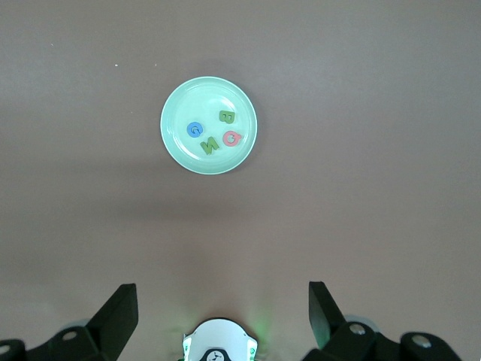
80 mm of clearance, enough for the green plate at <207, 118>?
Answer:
No.
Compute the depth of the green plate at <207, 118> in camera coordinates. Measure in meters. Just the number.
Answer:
0.611
